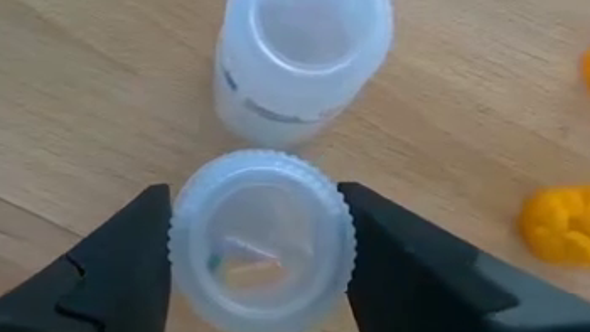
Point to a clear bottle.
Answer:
(260, 241)

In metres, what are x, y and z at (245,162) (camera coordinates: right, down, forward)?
(-0.009, -0.001, 0.093)

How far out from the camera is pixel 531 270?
0.546ft

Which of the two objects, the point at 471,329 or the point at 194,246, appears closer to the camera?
the point at 471,329

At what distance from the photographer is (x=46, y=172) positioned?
0.15 meters

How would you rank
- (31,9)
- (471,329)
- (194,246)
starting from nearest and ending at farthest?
(471,329) → (194,246) → (31,9)

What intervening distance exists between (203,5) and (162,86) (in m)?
0.03

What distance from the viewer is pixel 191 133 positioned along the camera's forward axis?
0.15m

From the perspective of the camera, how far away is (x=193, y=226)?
9.2 cm

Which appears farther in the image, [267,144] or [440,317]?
[267,144]

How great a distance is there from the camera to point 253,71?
0.323 ft

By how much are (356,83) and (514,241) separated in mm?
88

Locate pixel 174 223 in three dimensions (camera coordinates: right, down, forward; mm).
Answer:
(-21, 10, 93)

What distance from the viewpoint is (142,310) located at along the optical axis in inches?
3.03

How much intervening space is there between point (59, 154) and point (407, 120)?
0.10 metres

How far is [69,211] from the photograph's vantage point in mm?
146

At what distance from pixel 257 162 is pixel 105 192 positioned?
72 mm

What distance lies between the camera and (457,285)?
0.230 ft
